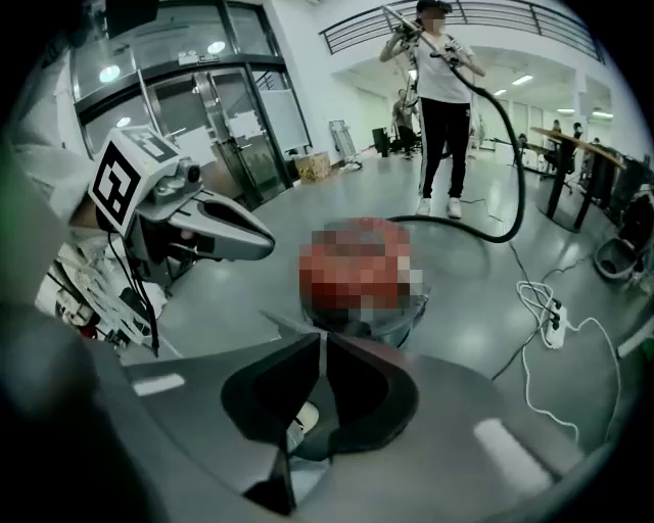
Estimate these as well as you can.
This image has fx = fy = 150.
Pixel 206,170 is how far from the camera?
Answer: 5.8 ft
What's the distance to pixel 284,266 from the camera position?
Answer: 3.7 ft
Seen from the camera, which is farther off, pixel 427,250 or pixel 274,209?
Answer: pixel 274,209
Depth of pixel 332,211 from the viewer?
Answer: 5.2 ft
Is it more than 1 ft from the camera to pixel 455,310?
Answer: yep
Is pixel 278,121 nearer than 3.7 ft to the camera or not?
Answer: nope
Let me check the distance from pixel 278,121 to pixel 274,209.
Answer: 6.3 ft
